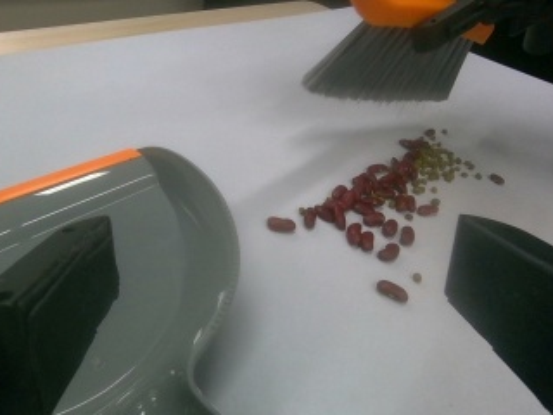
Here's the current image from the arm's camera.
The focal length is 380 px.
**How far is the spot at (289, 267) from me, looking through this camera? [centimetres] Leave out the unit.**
20.1

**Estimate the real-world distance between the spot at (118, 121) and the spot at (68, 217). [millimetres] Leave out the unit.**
101

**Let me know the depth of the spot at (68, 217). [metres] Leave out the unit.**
0.186

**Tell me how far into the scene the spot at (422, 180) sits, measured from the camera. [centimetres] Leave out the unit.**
28.7

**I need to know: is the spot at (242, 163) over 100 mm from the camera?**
yes

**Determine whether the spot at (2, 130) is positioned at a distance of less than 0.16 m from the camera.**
no

